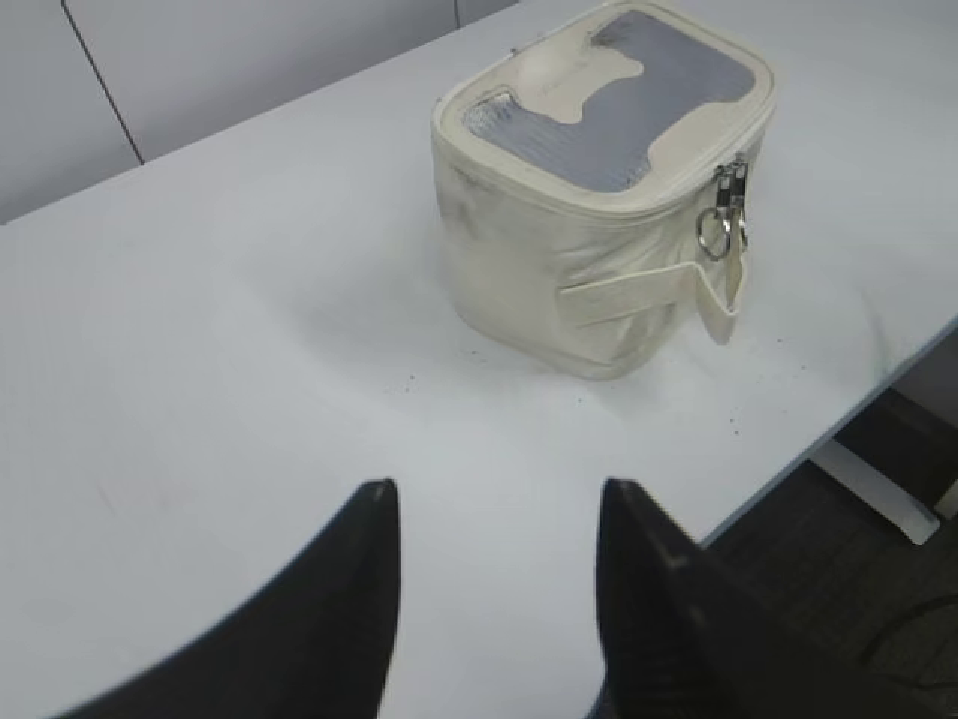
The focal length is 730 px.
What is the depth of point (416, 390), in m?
0.47
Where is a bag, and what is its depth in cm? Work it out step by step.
Location: (556, 270)
Opposite edges: (434, 157), (746, 212)
Size in the image = sqrt((746 - 434)^2 + (212 - 157)^2) = 317 px
Actual size: about 17.9 cm
Depth = focal length * actual size / size in the image = 730 * 17.9 / 317 = 41.2 cm
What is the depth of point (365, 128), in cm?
68.8
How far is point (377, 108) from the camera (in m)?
0.71
